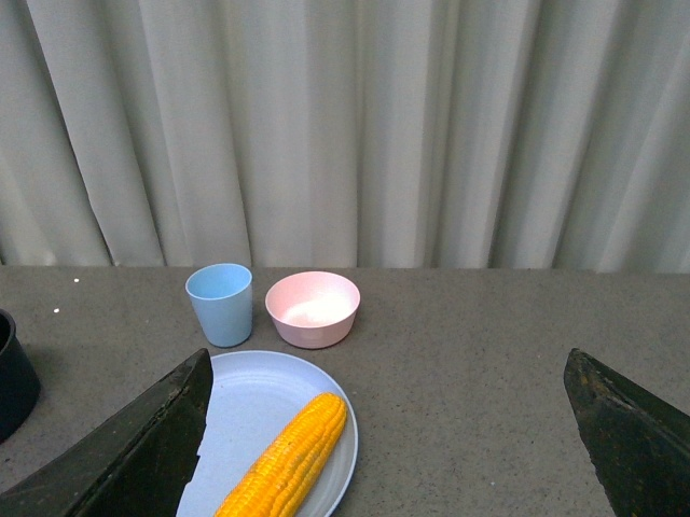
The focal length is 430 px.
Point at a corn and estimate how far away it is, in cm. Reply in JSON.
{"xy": [274, 487], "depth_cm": 32.3}
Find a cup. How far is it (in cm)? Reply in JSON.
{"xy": [219, 301], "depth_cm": 49.3}
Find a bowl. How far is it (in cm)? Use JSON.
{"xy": [313, 306], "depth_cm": 60.4}
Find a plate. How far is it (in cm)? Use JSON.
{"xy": [262, 388], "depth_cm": 47.0}
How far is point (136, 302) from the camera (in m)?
0.620
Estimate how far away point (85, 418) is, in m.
0.443
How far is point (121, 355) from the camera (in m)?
0.525
